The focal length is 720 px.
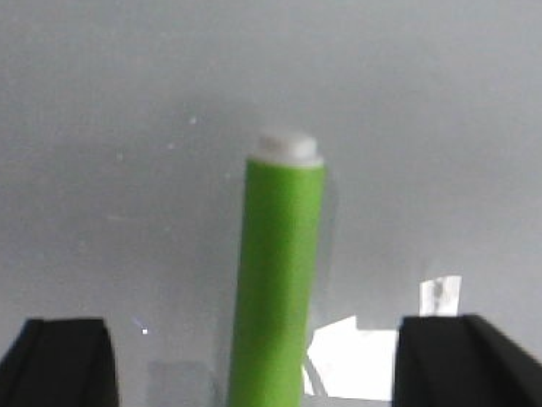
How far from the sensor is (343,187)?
0.16 metres

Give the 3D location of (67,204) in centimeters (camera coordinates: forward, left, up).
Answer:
(15.5, 4.4, 0.0)

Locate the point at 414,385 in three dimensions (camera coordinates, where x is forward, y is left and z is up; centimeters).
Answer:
(10.1, -2.0, -2.5)

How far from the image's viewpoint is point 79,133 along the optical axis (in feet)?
0.50

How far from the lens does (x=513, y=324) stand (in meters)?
0.16

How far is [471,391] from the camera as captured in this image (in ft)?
0.30

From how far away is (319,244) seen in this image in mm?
159

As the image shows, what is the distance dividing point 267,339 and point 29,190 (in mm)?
61

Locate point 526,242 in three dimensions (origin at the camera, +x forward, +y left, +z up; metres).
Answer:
(0.160, -0.056, -0.008)

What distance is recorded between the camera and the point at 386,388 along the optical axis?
16.5 cm

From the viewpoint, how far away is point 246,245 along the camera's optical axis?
154mm

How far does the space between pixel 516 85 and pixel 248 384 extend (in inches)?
3.39

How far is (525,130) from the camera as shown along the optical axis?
15.6 centimetres

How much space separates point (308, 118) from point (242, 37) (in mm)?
22

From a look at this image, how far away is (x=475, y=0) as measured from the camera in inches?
5.93

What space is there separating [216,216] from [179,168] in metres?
0.01
